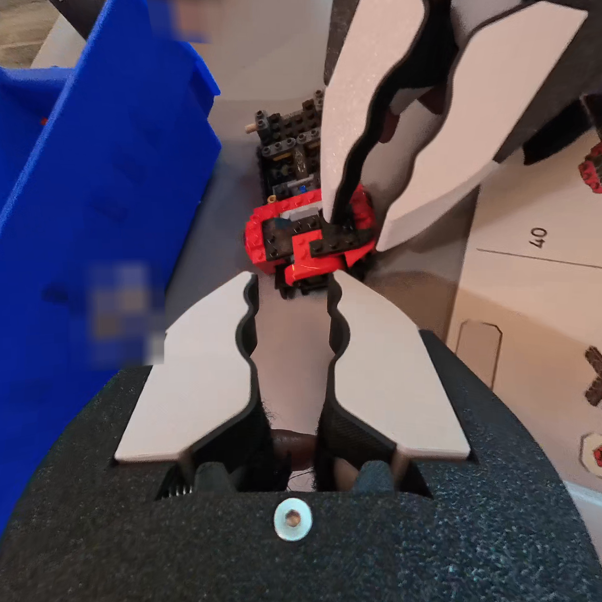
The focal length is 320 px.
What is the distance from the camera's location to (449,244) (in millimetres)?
167

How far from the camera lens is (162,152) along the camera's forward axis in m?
0.17

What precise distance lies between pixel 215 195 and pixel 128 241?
0.255 feet

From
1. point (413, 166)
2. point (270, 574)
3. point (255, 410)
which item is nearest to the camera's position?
point (270, 574)

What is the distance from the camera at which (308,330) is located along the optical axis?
0.18 metres

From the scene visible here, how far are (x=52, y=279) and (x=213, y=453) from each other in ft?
0.39

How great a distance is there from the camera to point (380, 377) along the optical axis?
0.08 m

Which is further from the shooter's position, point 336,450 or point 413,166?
point 413,166

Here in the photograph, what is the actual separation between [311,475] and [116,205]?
0.532 ft

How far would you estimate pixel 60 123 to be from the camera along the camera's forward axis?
0.12 meters

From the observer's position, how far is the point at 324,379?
0.17 metres

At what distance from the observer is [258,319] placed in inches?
7.45

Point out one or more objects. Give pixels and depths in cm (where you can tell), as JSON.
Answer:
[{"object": "open instruction booklet", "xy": [552, 307], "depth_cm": 14.5}, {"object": "blue bin", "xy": [57, 246]}]

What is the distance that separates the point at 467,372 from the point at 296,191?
14.8cm

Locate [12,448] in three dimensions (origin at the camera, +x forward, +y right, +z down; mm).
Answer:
(139, -127, 65)

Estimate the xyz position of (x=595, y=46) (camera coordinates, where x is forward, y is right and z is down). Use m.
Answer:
(0.090, 0.082, -0.071)

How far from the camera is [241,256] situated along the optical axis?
0.20m
